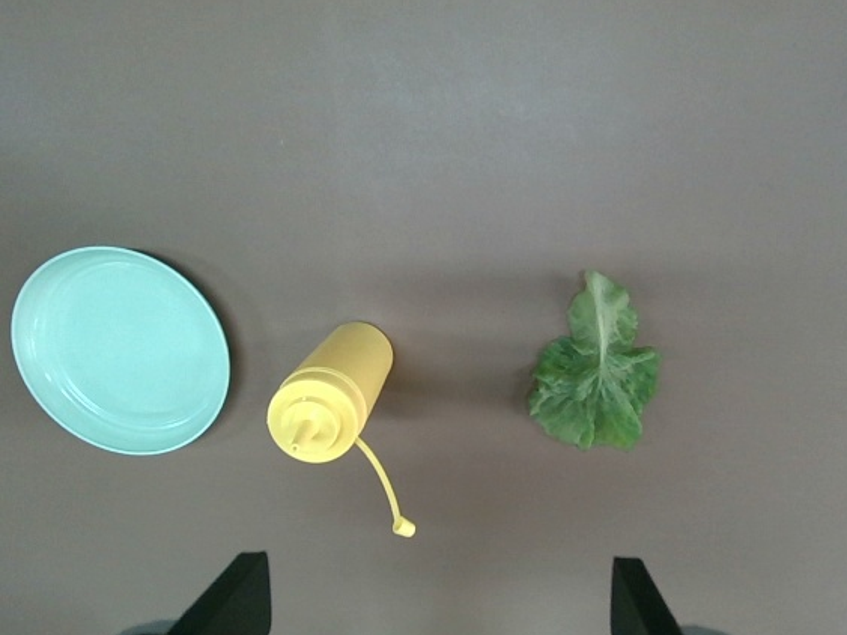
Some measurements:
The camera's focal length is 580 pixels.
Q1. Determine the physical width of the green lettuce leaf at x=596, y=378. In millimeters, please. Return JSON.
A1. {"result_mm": 105}

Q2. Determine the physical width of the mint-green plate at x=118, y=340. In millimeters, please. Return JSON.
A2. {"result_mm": 197}

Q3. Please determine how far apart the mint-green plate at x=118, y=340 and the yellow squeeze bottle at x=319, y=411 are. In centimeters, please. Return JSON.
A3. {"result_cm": 29.1}

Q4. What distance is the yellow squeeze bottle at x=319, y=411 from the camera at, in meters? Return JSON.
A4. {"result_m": 0.382}

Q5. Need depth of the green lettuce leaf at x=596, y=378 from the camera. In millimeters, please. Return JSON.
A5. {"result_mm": 530}

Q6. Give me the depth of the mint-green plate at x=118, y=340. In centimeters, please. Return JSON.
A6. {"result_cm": 54.4}

